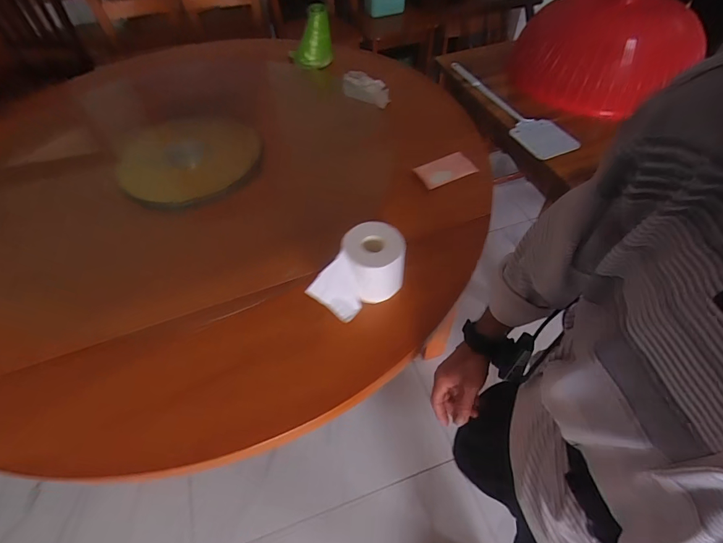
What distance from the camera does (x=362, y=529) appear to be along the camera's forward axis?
3.603 ft

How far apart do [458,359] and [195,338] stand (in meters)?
0.412

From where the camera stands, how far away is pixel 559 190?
0.949 m

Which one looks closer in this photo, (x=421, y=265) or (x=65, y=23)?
(x=421, y=265)

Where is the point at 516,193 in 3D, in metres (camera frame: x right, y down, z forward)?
(0.683, -0.344, 1.694)

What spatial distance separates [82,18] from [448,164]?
5.956ft

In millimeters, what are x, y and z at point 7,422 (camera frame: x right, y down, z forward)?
(-511, 218, 555)

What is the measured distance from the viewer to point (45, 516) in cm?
112.4

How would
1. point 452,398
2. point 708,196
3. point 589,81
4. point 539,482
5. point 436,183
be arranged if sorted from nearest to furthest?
point 708,196 < point 539,482 < point 452,398 < point 436,183 < point 589,81

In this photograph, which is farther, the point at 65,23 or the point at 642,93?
the point at 65,23

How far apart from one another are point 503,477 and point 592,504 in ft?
0.643

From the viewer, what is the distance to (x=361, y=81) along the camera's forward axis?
1013 mm

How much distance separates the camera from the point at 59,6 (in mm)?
1597

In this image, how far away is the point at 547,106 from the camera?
43.87 inches

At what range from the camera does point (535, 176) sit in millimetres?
1011

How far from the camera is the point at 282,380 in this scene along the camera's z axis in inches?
24.34

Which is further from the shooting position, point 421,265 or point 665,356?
point 421,265

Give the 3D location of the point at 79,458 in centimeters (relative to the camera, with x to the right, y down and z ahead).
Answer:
(-38.6, 25.6, 52.7)

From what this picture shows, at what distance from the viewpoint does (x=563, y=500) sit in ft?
1.214

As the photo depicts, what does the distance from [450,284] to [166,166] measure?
0.692 m

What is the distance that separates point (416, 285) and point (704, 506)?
0.547 metres

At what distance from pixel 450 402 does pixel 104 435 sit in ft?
1.650

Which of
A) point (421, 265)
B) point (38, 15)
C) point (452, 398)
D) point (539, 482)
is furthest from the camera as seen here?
point (38, 15)
